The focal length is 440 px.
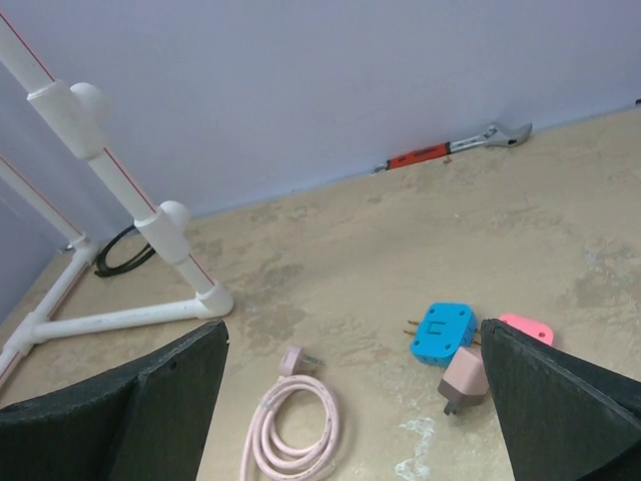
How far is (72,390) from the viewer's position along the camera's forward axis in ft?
0.282

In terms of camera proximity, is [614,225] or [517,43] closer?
[614,225]

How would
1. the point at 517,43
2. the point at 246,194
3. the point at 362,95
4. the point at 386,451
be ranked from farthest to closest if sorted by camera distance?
the point at 246,194, the point at 362,95, the point at 517,43, the point at 386,451

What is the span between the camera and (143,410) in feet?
0.298

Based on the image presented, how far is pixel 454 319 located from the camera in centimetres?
42.0

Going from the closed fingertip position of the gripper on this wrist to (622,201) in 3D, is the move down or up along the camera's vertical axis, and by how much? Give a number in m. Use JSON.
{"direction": "up", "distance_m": 0.073}

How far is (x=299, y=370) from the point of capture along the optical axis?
1.544 feet

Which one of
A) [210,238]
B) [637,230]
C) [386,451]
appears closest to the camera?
[386,451]

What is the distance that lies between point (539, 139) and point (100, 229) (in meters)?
0.814

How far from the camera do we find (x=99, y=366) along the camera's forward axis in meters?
0.625

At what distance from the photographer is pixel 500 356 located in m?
0.121

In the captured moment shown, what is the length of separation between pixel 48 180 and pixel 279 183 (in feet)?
1.453

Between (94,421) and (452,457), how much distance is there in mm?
351

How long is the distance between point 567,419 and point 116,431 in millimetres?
87

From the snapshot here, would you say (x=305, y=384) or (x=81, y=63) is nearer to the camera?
(x=305, y=384)

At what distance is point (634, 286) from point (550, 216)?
12.9 centimetres

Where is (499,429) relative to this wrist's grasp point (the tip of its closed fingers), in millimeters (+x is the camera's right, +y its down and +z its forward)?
(140, 132, 206)

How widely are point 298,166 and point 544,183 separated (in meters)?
0.401

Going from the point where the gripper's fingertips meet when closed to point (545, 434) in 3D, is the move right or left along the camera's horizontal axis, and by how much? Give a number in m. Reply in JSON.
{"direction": "right", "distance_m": 0.039}

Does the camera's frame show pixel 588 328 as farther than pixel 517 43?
No

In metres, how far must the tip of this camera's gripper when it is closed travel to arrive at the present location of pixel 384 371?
0.315

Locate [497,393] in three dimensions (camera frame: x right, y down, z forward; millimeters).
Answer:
(53, 45, 124)

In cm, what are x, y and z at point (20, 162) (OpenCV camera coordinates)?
(-54.5, -14.1, 84.1)

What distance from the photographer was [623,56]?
56.5cm

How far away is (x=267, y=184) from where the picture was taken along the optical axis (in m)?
0.801

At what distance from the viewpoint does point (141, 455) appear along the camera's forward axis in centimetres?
9.0

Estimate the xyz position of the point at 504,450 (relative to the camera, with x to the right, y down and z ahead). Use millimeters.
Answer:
(151, 172, 340)
